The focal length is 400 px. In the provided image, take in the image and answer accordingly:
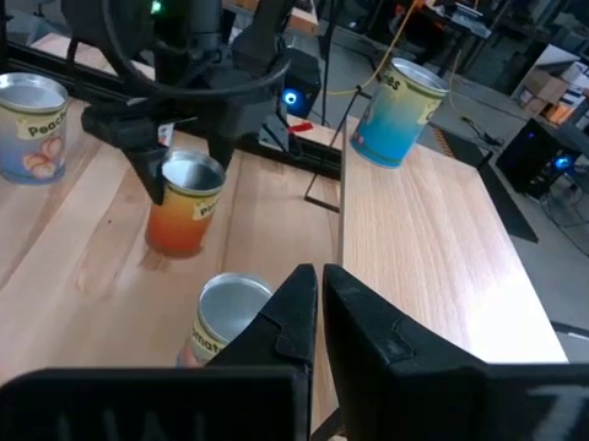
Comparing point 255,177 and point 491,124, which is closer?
point 255,177

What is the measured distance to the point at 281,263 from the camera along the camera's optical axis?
1.595 feet

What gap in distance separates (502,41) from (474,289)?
564.7 centimetres

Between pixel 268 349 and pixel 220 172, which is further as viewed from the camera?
pixel 220 172

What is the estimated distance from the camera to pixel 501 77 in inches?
205.53

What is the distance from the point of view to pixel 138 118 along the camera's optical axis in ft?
1.004

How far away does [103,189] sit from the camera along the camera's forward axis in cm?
46.9

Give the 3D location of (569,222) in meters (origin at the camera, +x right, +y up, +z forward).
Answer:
(2.241, -0.015, 3.258)

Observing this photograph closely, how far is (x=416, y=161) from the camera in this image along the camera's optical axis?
0.496 metres

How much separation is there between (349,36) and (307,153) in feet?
14.340

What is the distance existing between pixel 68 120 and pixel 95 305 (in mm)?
311

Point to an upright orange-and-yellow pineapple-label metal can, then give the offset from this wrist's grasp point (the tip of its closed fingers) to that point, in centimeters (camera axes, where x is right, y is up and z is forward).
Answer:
[185,203], offset (-11.5, 3.5, 28.1)

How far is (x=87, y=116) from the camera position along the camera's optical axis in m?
0.307

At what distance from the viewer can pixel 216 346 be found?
0.913 feet

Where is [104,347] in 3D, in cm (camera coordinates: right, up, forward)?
(-16.0, -10.7, 33.3)

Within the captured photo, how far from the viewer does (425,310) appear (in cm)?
29.5

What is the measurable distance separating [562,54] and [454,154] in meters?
2.832

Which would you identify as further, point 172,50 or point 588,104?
point 588,104
